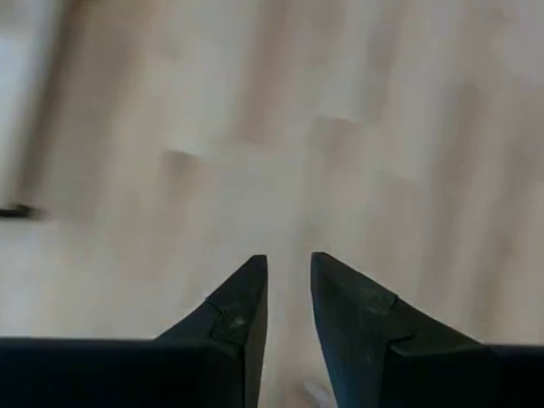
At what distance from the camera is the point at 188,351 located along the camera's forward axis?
3.4cm

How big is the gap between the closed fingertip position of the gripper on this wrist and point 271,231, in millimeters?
214

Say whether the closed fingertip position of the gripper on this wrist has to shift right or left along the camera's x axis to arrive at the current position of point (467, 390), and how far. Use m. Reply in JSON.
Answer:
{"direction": "right", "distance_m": 0.017}

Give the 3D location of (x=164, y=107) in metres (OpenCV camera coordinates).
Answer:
(-0.101, -0.091, 0.340)

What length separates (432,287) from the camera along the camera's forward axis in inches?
12.28

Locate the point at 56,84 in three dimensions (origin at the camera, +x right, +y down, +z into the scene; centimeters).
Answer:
(-21.3, -11.8, 34.8)

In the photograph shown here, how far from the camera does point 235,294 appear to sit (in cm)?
7.7

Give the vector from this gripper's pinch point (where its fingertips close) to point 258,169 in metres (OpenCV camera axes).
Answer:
(-0.016, -0.051, 0.219)

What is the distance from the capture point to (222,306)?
2.77 inches

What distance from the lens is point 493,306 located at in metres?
0.308

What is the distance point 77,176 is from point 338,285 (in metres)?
0.328

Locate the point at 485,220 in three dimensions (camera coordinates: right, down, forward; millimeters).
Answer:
(177, 14, 314)

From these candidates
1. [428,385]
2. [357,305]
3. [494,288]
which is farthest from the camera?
[494,288]

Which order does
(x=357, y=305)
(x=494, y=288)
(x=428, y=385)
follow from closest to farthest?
(x=428, y=385) → (x=357, y=305) → (x=494, y=288)

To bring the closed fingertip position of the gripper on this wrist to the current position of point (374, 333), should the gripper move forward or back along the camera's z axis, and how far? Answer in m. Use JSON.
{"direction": "back", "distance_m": 0.047}

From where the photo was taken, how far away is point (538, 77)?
1.055ft

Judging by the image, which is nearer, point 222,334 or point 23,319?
point 222,334

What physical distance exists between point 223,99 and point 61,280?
227mm

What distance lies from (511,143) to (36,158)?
1.412 feet

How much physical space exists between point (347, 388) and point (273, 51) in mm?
317

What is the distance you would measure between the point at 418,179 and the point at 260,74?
0.168m

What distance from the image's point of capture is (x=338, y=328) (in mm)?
80

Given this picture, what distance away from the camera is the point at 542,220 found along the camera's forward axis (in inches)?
12.27

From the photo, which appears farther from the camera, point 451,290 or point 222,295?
point 451,290

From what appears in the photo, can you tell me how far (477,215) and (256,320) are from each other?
30.1 cm

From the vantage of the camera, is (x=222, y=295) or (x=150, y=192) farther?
(x=150, y=192)

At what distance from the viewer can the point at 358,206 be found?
32.1cm
